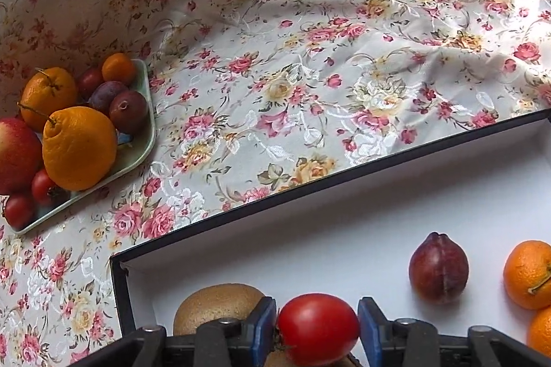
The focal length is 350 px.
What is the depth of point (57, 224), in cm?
24.0
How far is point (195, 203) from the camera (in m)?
0.233
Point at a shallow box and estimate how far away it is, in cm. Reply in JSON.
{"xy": [408, 205], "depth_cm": 22.0}
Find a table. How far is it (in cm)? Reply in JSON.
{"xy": [315, 61], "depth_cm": 27.2}
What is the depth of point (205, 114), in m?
0.264
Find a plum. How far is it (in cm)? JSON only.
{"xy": [438, 268], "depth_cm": 17.7}
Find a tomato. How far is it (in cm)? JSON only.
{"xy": [315, 328], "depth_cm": 12.7}
